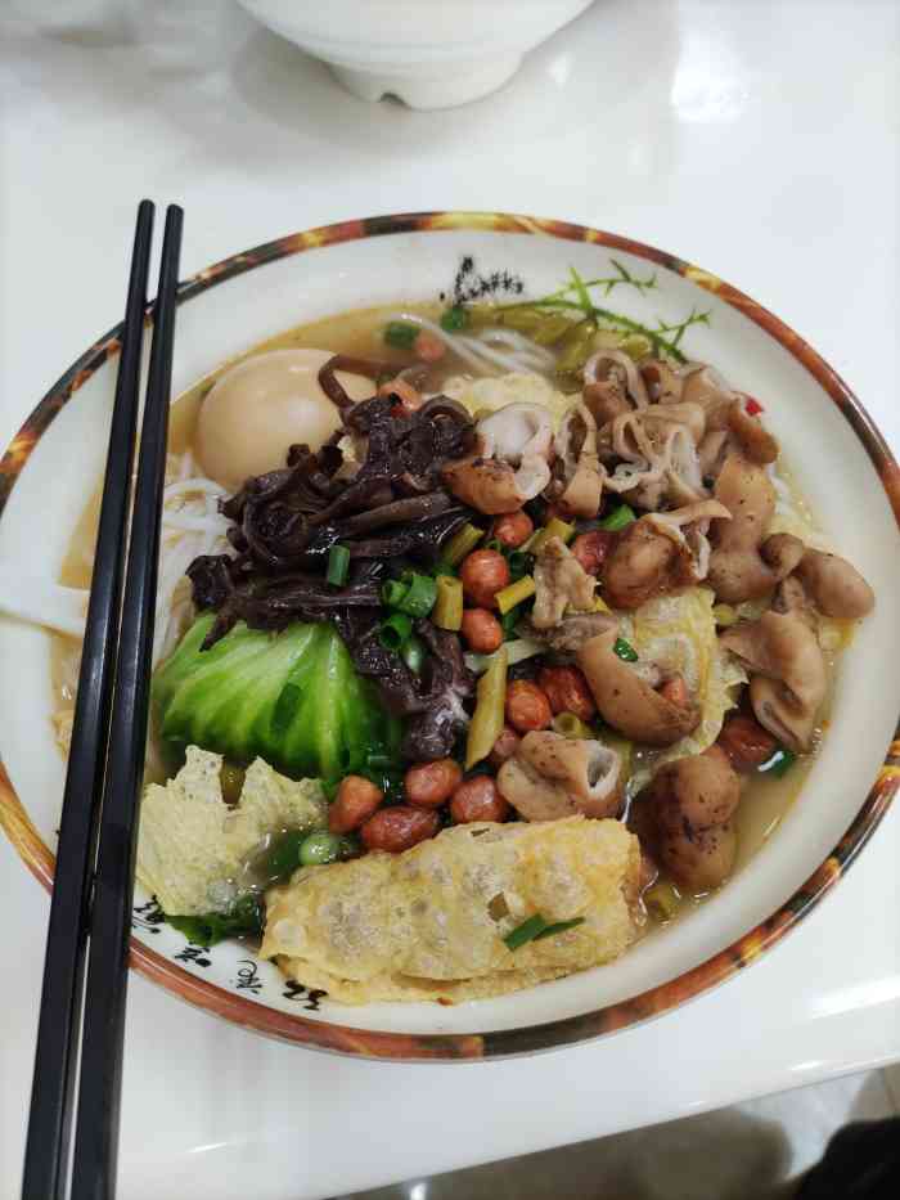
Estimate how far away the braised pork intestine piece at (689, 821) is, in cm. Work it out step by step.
Edges: (694, 754), (694, 895)
True size ~ 3.1 cm
Size in the image = 895 - 754 = 141 px
Focal length ~ 870 px
Depth = focal length * true size / size in the image = 870 * 3.1 / 141 = 19.1 cm
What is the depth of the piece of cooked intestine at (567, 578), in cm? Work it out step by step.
Edges: (556, 535), (552, 629)
True size ~ 2.2 cm
Size in the image = sqrt((556 - 552)**2 + (629 - 535)**2) = 94 px
Depth = focal length * true size / size in the image = 870 * 2.2 / 94 = 20.4 cm
